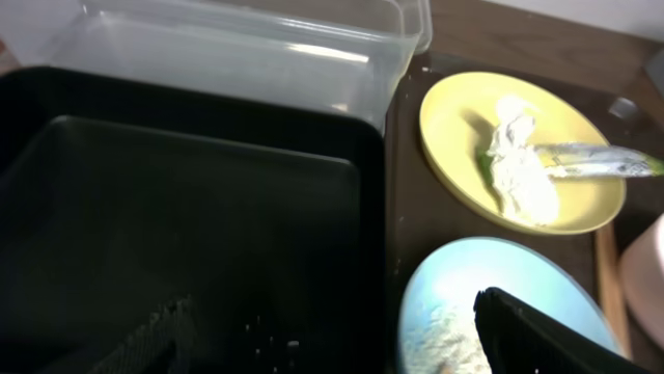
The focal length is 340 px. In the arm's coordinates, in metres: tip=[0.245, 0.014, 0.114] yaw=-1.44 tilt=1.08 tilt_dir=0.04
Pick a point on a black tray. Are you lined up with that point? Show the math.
Black tray: pixel (181, 192)
Spot straight below the gripper: (297, 365)
Gap right in the picture ≈ -0.092 m
Gap up in the picture ≈ 0.109 m
Picture right, in the arm's axes = (cos(yaw), sin(yaw)) = (cos(-1.44), sin(-1.44)) = (0.130, -0.991)
Picture up, in the arm's axes = (-sin(yaw), cos(yaw)) = (0.991, 0.130)
Move = gap right × picture right + gap up × picture up = -0.092 × (0.130, -0.991) + 0.109 × (0.991, 0.130) = (0.096, 0.105) m
Goal = tip + move = (0.245, 0.014) + (0.096, 0.105) = (0.341, 0.119) m
Length of the move = √(0.096² + 0.105²) = 0.142 m
Lined up (within 0.02 m)? 0.142 ≥ 0.02, so no
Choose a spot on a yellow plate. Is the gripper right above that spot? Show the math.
Yellow plate: pixel (458, 112)
Spot straight below the gripper: (297, 365)
Gap right in the picture ≈ 0.143 m
Gap up in the picture ≈ 0.225 m
Picture right, in the arm's axes = (cos(yaw), sin(yaw)) = (cos(-1.44), sin(-1.44)) = (0.130, -0.991)
Picture up, in the arm's axes = (-sin(yaw), cos(yaw)) = (0.991, 0.130)
Move = gap right × picture right + gap up × picture up = 0.143 × (0.130, -0.991) + 0.225 × (0.991, 0.130) = (0.242, -0.112) m
Goal = tip + move = (0.245, 0.014) + (0.242, -0.112) = (0.487, -0.098) m
Length of the move = √(0.242² + (-0.112)²) = 0.267 m
Lined up (within 0.02 m)? 0.267 ≥ 0.02, so no
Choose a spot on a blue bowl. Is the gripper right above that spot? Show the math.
Blue bowl: pixel (475, 264)
Spot straight below the gripper: (297, 365)
Gap right in the picture ≈ 0.115 m
Gap up in the picture ≈ 0.062 m
Picture right, in the arm's axes = (cos(yaw), sin(yaw)) = (cos(-1.44), sin(-1.44)) = (0.130, -0.991)
Picture up, in the arm's axes = (-sin(yaw), cos(yaw)) = (0.991, 0.130)
Move = gap right × picture right + gap up × picture up = 0.115 × (0.130, -0.991) + 0.062 × (0.991, 0.130) = (0.076, -0.106) m
Goal = tip + move = (0.245, 0.014) + (0.076, -0.106) = (0.321, -0.092) m
Length of the move = √(0.076² + (-0.106)²) = 0.130 m
Lined up (within 0.02 m)? 0.130 ≥ 0.02, so no
